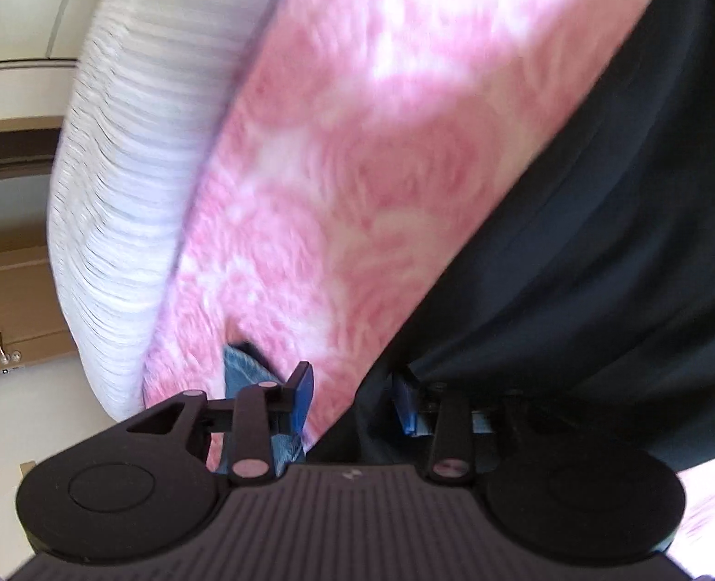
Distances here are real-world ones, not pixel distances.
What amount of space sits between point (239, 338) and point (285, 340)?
0.07 metres

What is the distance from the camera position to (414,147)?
18.4 centimetres

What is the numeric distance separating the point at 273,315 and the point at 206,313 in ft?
0.40

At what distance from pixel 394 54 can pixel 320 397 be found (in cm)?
25.0

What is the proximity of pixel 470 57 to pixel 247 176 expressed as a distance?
0.670 feet

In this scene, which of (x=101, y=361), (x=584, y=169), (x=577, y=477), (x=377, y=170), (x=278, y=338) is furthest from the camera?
(x=101, y=361)

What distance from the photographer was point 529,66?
13.3 centimetres

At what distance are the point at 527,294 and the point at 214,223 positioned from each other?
0.29 metres

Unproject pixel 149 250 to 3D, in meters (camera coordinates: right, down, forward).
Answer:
(-0.235, -0.046, 0.342)

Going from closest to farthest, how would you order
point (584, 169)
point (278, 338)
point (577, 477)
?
point (577, 477) < point (584, 169) < point (278, 338)

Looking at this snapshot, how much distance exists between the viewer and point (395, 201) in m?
0.20

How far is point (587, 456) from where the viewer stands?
5.5 centimetres

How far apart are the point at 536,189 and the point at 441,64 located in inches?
3.59

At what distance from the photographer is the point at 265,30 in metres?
0.23

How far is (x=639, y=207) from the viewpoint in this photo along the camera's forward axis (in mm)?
117

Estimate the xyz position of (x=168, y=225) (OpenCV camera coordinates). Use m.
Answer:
(-0.205, -0.071, 0.333)

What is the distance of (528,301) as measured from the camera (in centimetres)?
14.5

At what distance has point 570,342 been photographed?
0.464ft

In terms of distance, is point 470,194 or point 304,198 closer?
point 470,194

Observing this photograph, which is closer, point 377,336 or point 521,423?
point 521,423

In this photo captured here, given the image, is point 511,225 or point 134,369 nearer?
point 511,225

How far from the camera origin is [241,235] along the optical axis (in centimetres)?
29.6

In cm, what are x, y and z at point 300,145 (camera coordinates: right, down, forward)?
(-4.2, -10.6, 23.6)
